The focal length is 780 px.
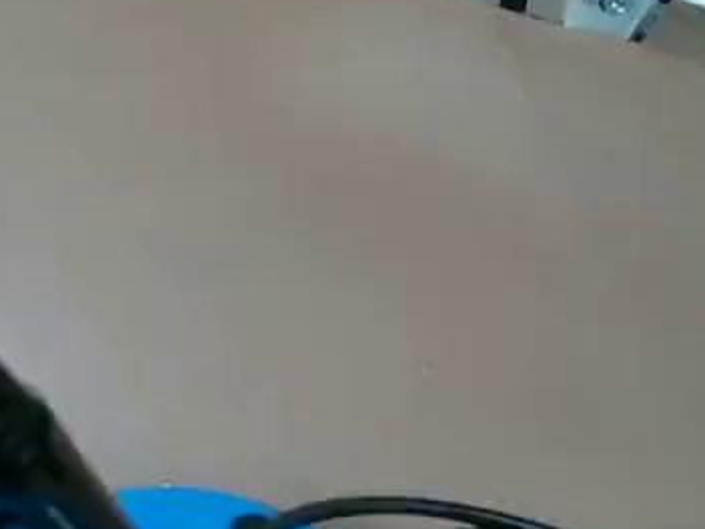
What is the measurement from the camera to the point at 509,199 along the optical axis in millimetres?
231

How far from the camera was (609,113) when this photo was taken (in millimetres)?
247

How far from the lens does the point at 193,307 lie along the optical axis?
0.217 m

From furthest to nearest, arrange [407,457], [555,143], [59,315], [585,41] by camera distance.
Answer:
[585,41]
[555,143]
[59,315]
[407,457]

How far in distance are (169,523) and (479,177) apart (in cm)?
13.3

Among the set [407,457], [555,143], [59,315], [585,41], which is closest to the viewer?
[407,457]

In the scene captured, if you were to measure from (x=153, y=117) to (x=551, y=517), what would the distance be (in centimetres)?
17.5

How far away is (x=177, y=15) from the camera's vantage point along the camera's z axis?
0.288 meters

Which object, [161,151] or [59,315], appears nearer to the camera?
[59,315]

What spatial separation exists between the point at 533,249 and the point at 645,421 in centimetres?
5.5

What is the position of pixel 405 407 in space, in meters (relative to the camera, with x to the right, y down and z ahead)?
(0.013, 0.036, 0.198)

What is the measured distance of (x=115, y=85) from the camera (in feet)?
0.885

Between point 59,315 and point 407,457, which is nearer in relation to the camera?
point 407,457

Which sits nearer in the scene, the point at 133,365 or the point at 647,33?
the point at 133,365

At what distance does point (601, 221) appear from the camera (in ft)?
0.739

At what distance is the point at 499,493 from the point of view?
18.5cm

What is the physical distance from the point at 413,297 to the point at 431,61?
93mm

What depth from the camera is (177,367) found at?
20.7cm

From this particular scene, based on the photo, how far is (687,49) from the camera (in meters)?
0.260

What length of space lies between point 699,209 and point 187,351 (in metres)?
0.148

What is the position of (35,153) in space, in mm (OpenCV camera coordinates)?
(-107, -38, 254)

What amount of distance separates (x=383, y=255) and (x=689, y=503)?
0.097m

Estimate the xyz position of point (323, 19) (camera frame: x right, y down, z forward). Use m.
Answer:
(-0.011, -0.089, 0.281)
